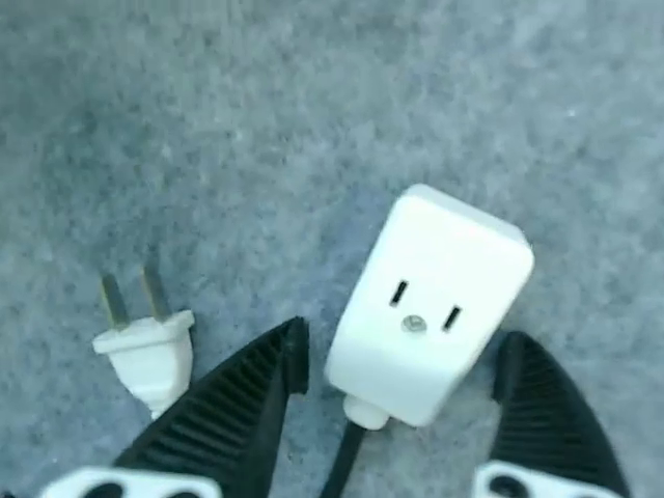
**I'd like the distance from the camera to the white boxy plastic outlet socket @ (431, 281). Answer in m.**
0.092 m

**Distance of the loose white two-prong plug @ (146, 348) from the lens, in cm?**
12.2 cm

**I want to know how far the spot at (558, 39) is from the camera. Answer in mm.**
97 mm

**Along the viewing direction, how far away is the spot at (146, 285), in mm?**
126 mm

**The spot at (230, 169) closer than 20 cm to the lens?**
Yes

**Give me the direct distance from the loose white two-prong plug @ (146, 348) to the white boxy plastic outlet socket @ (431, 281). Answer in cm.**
7.7 cm

